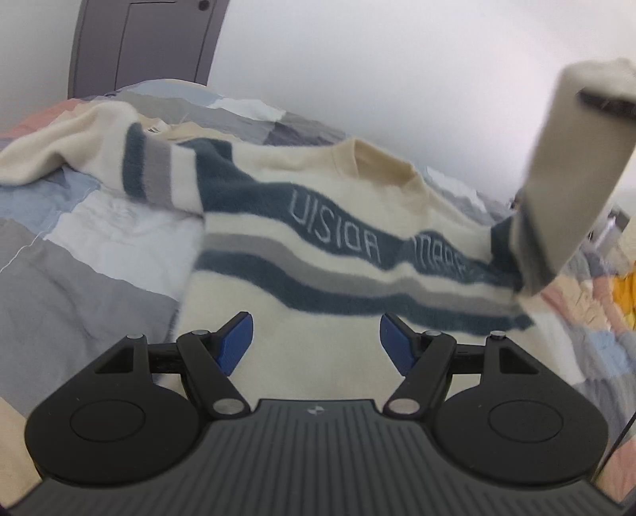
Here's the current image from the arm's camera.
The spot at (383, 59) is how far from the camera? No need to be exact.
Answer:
40 inches
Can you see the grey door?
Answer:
yes
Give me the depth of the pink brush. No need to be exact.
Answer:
This photo doesn't show any pink brush.
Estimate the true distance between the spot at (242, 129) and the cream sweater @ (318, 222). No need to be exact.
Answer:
15 inches
